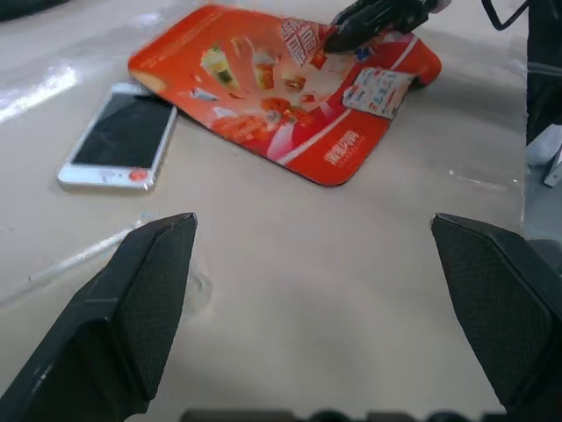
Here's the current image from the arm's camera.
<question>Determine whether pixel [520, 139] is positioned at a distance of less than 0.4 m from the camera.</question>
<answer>Yes.</answer>
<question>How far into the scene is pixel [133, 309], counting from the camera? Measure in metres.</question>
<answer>Depth: 0.063 m.</answer>
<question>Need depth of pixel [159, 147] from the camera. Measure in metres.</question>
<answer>Around 0.227 m.</answer>
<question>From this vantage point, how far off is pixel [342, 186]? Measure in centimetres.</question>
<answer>Somewhere near 22.6 cm.</answer>
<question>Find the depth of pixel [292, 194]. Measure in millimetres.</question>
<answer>It's roughly 219 mm from the lens.</answer>
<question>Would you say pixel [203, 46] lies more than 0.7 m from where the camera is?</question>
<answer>No.</answer>
